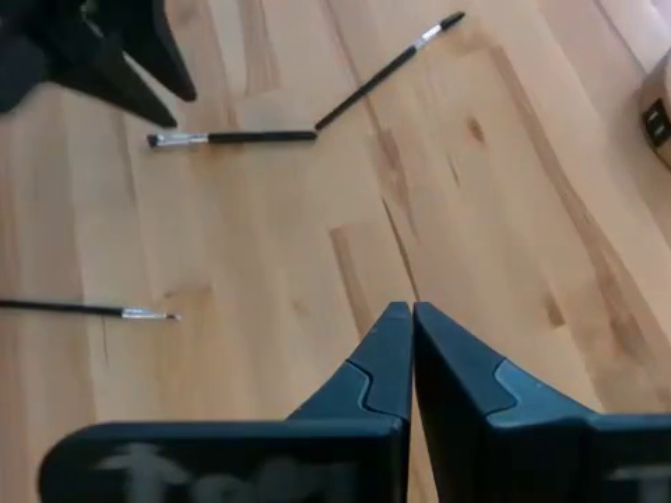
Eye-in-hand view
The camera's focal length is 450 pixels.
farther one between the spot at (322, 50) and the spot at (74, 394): the spot at (322, 50)
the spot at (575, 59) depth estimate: 13.4 inches
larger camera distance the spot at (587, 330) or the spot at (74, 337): the spot at (74, 337)
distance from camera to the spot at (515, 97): 13.3 inches
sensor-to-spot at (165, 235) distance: 13.4 inches
